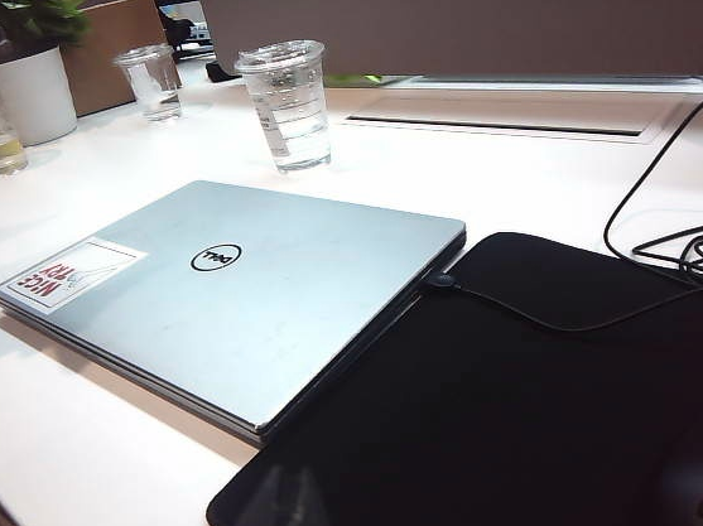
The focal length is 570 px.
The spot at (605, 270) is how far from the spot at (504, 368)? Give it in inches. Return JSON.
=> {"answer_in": 4.4}
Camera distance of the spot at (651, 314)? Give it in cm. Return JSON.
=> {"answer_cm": 32.3}
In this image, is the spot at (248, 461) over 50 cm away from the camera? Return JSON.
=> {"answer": false}
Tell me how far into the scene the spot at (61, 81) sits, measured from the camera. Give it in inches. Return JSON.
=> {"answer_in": 37.1}
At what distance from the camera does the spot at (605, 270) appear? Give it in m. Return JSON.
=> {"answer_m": 0.366}
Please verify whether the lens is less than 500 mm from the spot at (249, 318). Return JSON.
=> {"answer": true}
